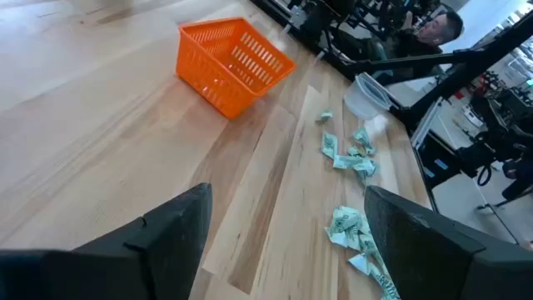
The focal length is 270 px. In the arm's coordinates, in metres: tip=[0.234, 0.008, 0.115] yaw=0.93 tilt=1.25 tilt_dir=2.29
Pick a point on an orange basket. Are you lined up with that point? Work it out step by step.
Orange basket: pixel (226, 75)
Going straight down, the gripper lands at: (184, 298)
Offset right in the picture ≈ -0.024 m (measured parallel to the ground, though from here the point appears right of the landing spot)
Offset up in the picture ≈ 0.199 m
Picture right, in the arm's axes = (cos(yaw), sin(yaw)) = (cos(0.93), sin(0.93)) = (0.598, 0.802)
Picture up, in the arm's axes = (-sin(yaw), cos(yaw)) = (-0.802, 0.598)
Move = offset right × picture right + offset up × picture up = -0.024 × (0.598, 0.802) + 0.199 × (-0.802, 0.598) = (-0.174, 0.100) m
New position = tip + move = (0.234, 0.008) + (-0.174, 0.100) = (0.060, 0.108) m
Distance to move = √((-0.174)² + 0.100²) = 0.201 m
Lined up (within 0.02 m)? 0.201 ≥ 0.02, so no
